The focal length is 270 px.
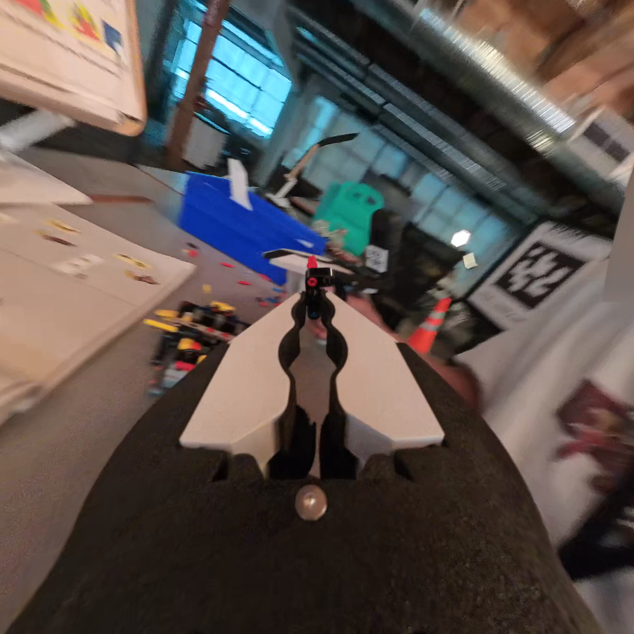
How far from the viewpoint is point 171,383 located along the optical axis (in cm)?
19.3

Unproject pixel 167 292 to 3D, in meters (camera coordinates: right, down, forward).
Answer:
(-0.186, -0.030, 0.332)

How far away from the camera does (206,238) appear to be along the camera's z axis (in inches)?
20.51

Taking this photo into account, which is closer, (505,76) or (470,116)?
(505,76)

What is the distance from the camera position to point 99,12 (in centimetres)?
32.2

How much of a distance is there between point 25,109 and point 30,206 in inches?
89.50

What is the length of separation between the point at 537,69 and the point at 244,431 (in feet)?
16.420

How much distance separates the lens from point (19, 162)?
39.3 cm

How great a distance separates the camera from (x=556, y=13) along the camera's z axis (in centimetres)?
269.8

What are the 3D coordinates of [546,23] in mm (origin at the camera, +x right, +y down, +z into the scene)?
(2455, -3137, 2844)

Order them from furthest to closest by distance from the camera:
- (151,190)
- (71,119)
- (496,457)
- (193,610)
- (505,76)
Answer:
(505,76) > (151,190) > (71,119) > (496,457) > (193,610)

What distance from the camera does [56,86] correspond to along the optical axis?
287 mm

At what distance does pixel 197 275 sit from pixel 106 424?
0.268 m

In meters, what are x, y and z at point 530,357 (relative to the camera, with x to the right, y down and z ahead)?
(0.312, 0.059, 0.389)

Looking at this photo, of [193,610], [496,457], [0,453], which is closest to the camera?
[193,610]

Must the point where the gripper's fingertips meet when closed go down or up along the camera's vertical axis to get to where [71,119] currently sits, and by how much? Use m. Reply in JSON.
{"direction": "up", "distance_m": 0.240}

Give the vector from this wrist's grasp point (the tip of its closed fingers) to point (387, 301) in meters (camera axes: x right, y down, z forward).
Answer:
(0.307, -0.054, 1.000)

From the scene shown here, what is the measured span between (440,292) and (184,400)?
4.845 meters

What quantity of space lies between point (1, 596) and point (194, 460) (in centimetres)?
14.3

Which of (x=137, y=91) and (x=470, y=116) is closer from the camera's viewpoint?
(x=137, y=91)

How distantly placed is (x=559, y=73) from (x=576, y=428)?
430.4cm

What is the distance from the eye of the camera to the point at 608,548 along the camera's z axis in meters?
0.205

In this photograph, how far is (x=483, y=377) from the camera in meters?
0.460

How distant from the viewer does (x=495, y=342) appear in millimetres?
496

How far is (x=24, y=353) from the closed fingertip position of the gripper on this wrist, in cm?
21.1

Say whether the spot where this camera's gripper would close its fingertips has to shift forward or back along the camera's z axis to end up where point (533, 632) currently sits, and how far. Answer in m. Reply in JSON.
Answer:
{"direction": "back", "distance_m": 0.116}
